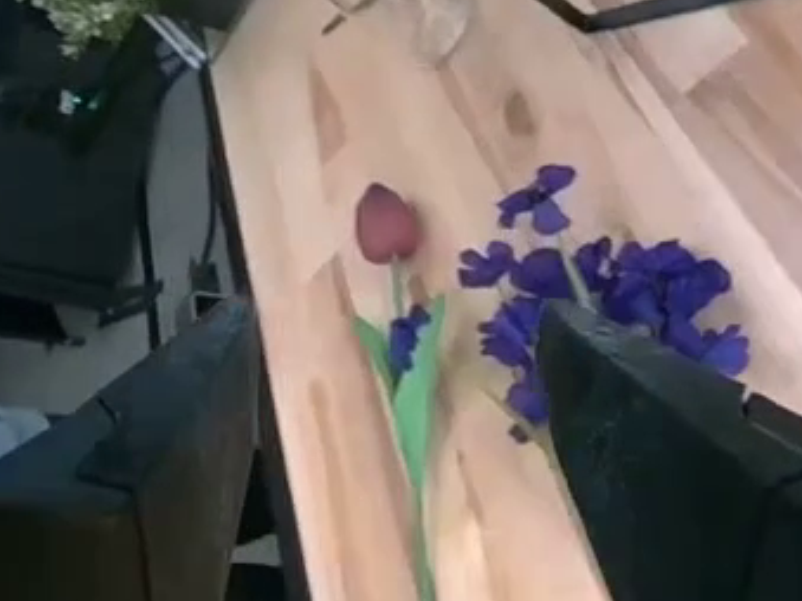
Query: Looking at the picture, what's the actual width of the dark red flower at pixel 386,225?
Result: Roughly 38mm.
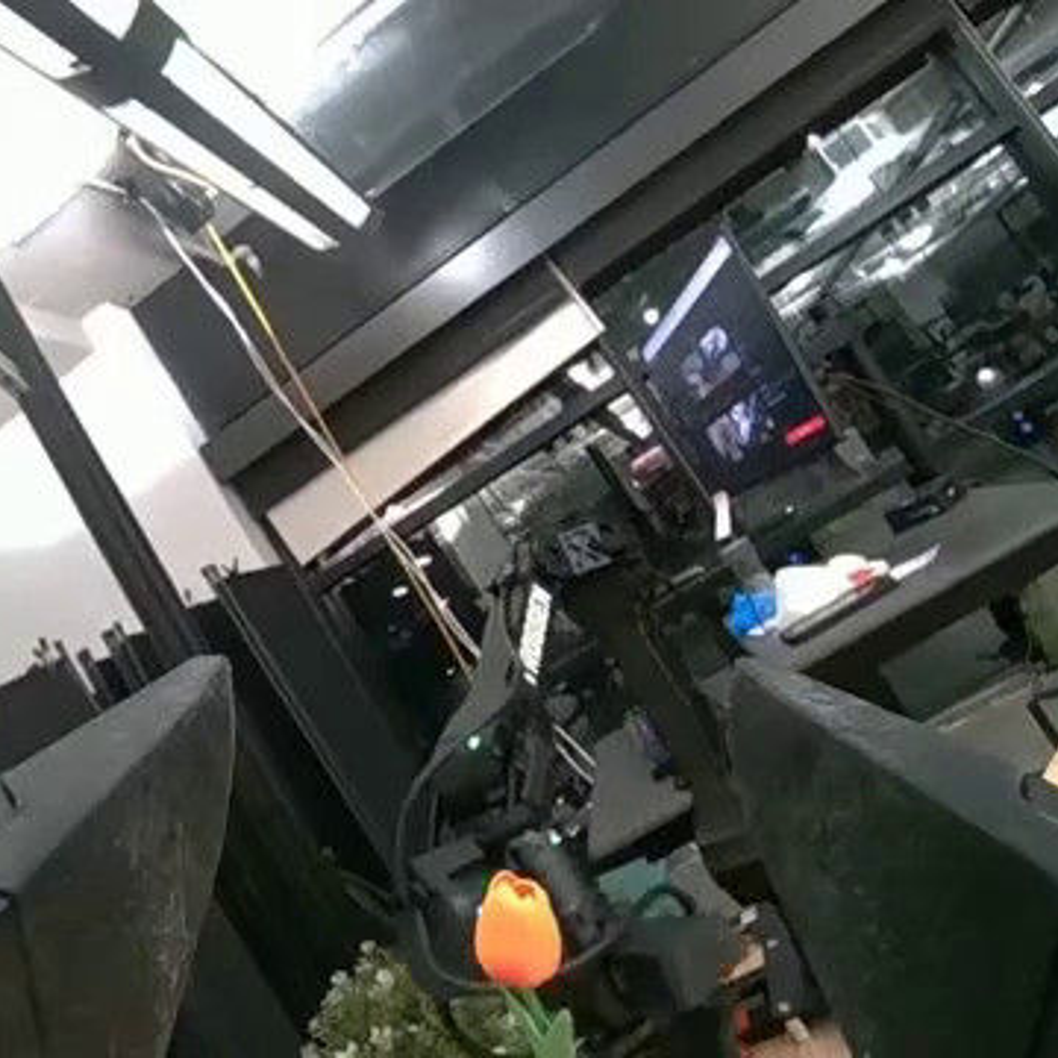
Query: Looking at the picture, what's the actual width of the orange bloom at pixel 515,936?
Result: Roughly 43mm.
